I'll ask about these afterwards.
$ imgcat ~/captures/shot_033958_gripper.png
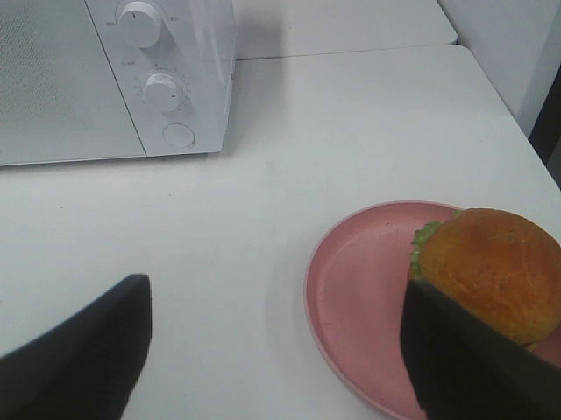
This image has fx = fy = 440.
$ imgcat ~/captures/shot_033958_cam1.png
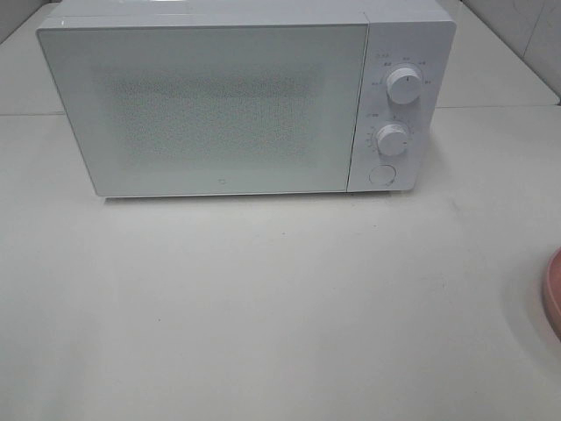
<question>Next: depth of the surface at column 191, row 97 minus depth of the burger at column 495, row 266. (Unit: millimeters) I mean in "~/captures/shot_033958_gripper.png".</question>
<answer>176</answer>
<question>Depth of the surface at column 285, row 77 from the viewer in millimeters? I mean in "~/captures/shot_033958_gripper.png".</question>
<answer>647</answer>
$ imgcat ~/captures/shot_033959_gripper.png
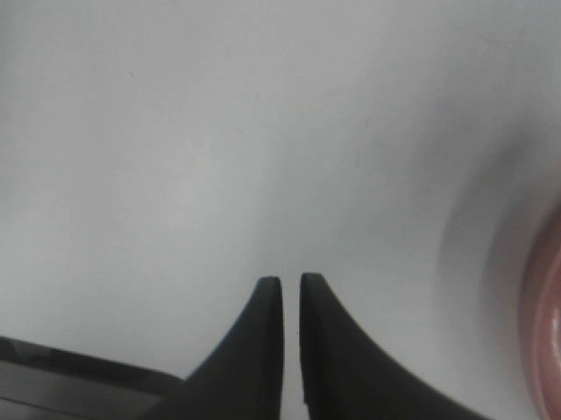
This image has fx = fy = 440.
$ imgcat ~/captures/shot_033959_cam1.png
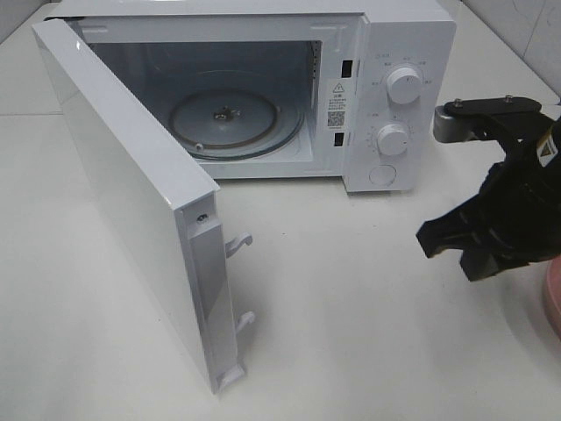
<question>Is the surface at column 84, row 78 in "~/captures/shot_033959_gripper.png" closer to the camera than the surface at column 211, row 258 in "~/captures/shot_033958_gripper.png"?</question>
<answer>Yes</answer>
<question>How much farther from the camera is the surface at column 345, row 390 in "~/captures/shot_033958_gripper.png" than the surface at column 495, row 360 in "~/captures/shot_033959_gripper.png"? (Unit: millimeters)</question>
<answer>105</answer>
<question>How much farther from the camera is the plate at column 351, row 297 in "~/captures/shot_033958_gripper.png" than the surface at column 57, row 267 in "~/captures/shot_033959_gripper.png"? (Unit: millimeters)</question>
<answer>150</answer>
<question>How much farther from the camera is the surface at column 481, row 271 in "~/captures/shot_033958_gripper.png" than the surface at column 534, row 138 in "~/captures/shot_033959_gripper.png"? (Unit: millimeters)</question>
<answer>63</answer>
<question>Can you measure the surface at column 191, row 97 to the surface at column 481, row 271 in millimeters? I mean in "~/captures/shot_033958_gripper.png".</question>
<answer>322</answer>
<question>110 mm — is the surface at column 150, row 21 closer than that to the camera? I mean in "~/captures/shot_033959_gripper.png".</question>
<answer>No</answer>
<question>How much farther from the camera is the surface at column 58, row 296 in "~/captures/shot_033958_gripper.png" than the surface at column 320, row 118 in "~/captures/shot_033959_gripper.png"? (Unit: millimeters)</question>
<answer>198</answer>
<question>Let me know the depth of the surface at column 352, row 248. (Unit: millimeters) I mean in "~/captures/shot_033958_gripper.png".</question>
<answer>421</answer>
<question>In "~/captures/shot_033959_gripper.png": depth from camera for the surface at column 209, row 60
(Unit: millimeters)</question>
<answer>225</answer>
